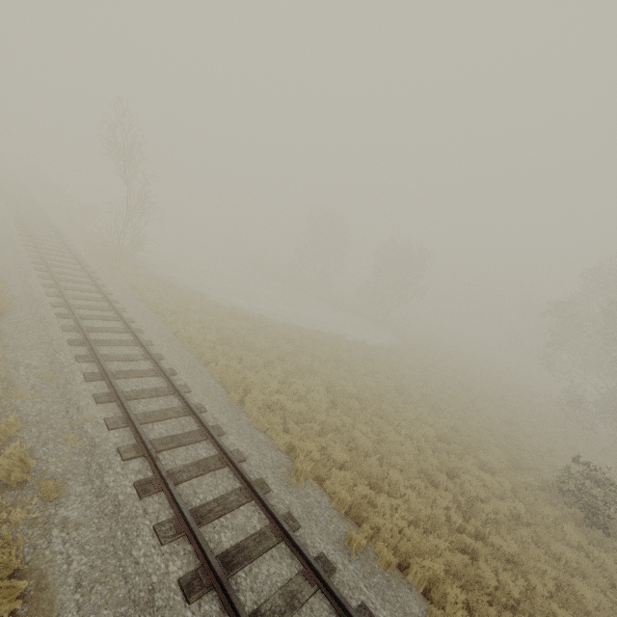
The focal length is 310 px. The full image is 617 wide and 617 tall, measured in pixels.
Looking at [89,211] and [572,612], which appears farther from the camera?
[89,211]

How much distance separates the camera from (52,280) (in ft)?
43.0

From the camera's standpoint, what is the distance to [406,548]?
7.16 m

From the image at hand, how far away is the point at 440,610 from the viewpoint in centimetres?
578

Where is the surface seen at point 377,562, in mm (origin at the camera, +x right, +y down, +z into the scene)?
(1447, 5333, 6477)

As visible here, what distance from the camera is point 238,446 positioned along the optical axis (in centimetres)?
797

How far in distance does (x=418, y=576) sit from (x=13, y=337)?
12229 millimetres

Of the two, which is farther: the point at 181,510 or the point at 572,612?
the point at 572,612

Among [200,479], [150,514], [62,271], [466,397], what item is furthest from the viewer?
[466,397]

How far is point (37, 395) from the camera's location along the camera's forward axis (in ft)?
23.9

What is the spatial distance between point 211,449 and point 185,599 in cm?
315

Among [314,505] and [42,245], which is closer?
[314,505]

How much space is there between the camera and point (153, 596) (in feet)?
14.7

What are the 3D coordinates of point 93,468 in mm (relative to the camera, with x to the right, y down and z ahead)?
(-4191, 3117, 6027)

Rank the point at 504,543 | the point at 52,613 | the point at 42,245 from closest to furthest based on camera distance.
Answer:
the point at 52,613 → the point at 504,543 → the point at 42,245

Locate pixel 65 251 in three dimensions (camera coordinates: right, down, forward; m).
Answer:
(-13.77, -3.25, 17.45)

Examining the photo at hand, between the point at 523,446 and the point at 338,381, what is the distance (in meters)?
10.6

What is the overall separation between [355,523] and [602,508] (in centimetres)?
1030

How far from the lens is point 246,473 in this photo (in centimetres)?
691

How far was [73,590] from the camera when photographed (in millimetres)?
4301
